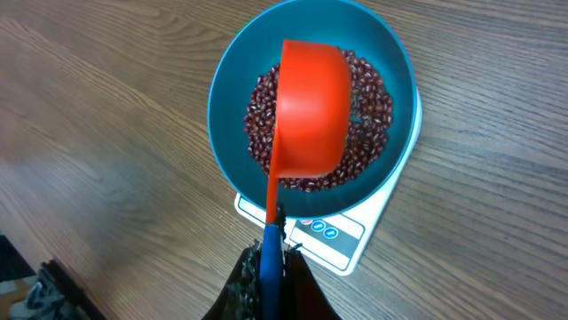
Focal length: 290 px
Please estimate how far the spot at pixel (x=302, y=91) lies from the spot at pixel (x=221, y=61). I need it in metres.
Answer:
0.16
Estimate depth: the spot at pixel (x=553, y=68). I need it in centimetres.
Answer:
23
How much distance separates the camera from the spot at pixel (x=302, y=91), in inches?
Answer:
4
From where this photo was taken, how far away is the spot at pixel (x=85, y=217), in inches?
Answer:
20
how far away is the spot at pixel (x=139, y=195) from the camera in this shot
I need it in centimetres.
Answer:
44
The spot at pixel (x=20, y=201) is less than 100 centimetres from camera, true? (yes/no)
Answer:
yes
